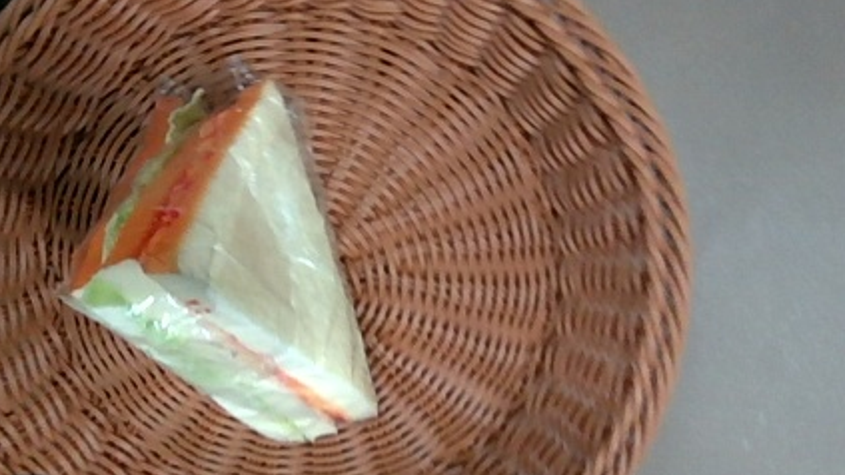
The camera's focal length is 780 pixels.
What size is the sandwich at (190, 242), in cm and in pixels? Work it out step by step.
Actual size ~ 12.2 cm
Edges: (152, 119), (247, 426)
Apparent size = sqrt((247 - 152)**2 + (426 - 119)**2) = 321 px
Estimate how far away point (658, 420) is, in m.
0.286
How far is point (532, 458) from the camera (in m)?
0.316
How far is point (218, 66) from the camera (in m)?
0.312
